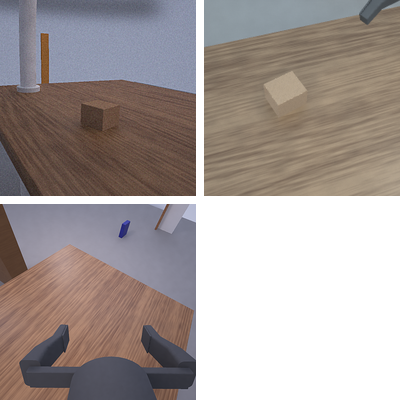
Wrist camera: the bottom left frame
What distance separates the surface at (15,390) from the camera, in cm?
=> Around 38.5 centimeters.
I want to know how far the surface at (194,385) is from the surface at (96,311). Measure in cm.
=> Roughly 123.5 centimeters.
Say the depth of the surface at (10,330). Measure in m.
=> Close to 0.480 meters.
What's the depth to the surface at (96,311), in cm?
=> I'd estimate 57.9 centimeters.
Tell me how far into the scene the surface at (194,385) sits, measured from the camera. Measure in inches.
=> 44.9 inches, roughly.
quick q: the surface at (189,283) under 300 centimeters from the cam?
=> Yes
